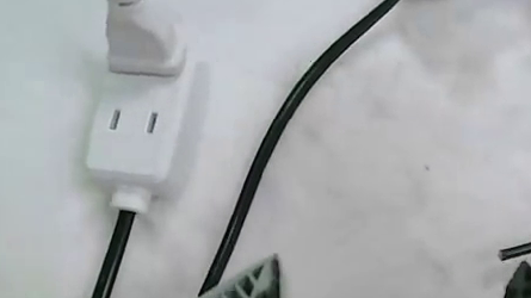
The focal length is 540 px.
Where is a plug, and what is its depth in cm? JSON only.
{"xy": [135, 157], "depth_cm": 14.8}
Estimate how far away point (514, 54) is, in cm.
17.4
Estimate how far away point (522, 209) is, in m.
0.16
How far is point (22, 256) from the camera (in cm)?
16.8
